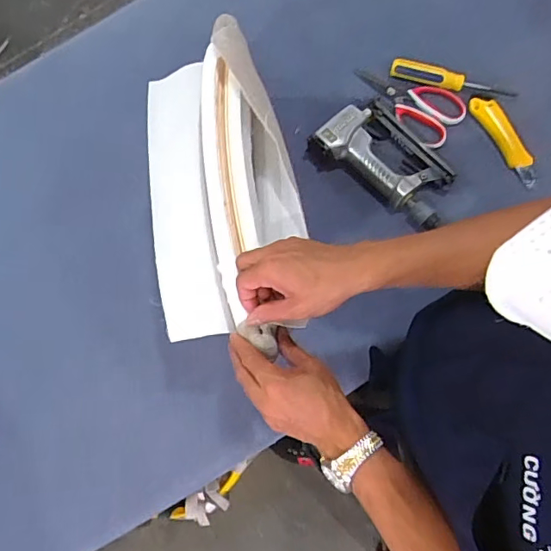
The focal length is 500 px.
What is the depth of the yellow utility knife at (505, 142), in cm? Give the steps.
Edge pixels: (474, 96), (535, 182)
True size across the view ≈ 15.7 cm
Apparent size = √((535 − 474)² + (182 − 96)²) = 105 px
Depth = focal length × true size ÷ apparent size = 500 × 15.7 ÷ 105 = 74.8 cm
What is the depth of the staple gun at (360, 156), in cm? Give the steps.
Edge pixels: (318, 128), (442, 223)
True size across the view ≈ 23.3 cm
Apparent size = √((442 − 318)² + (223 − 128)²) = 156 px
Depth = focal length × true size ÷ apparent size = 500 × 23.3 ÷ 156 = 74.7 cm
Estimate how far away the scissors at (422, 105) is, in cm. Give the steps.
Edge pixels: (358, 69), (438, 149)
True size across the view ≈ 17.6 cm
Apparent size = √((438 − 358)² + (149 − 69)²) = 113 px
Depth = focal length × true size ÷ apparent size = 500 × 17.6 ÷ 113 = 77.9 cm
